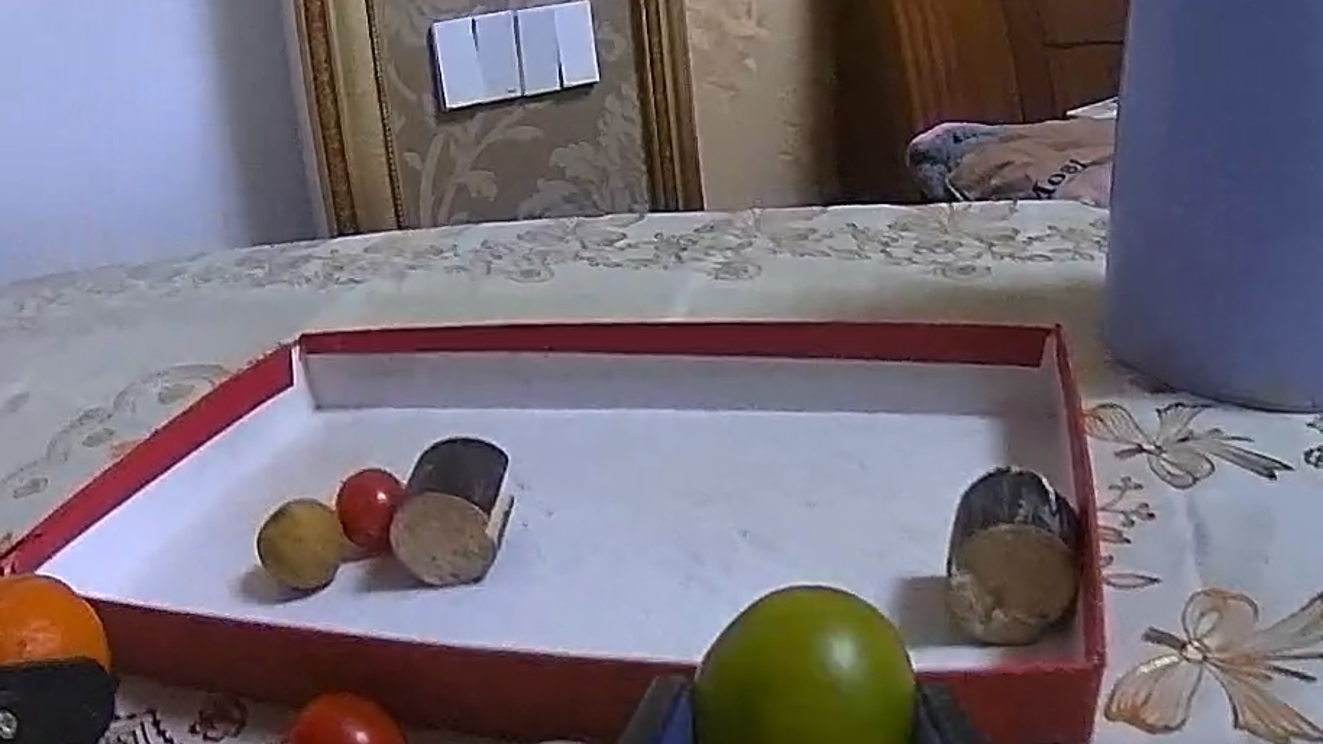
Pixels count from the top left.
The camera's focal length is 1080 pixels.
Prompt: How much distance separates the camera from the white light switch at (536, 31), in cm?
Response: 104.0 centimeters

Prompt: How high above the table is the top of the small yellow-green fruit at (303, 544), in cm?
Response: 2.6 centimeters

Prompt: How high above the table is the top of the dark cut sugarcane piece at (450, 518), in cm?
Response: 3.5 centimeters

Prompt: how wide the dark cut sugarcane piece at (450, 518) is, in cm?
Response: 3.1 centimeters

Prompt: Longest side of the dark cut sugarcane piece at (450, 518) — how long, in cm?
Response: 4.7 centimeters

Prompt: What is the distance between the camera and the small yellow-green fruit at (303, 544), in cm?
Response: 30.6 centimeters

